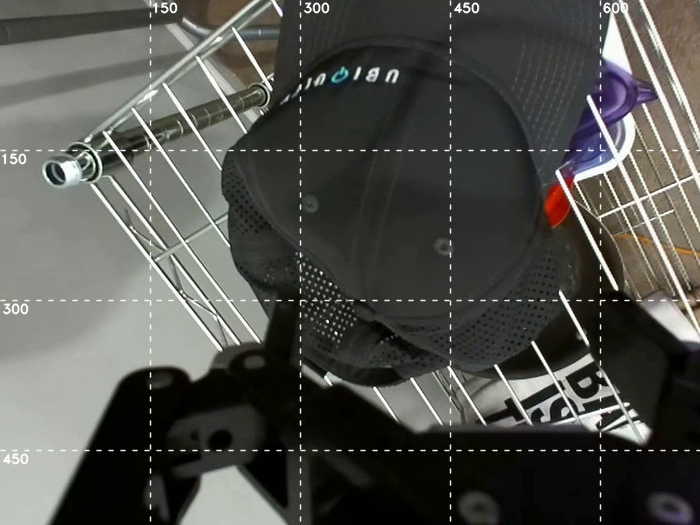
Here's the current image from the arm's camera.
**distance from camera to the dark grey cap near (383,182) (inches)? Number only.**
9.1

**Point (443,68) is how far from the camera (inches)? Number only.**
8.6

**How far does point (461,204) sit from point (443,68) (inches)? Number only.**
2.2

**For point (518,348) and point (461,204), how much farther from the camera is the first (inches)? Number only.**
2.1

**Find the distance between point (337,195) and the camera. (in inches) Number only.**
9.4

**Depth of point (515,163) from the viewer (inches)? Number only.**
8.8

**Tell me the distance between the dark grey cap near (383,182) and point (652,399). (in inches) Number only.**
5.3

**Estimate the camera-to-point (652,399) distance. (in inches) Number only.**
5.1

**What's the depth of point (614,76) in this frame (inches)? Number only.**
16.5

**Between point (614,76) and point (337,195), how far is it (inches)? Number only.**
11.8

